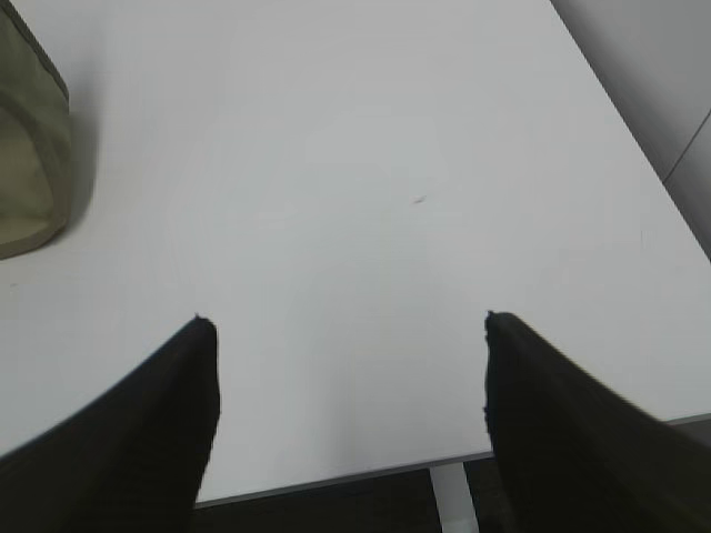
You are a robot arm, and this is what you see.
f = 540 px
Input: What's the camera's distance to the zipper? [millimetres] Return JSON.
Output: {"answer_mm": 416}
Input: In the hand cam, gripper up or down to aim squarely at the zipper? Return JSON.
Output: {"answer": "up"}
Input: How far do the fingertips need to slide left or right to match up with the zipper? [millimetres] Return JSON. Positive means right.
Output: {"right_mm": -223}
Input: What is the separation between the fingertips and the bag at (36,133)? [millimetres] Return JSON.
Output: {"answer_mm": 339}
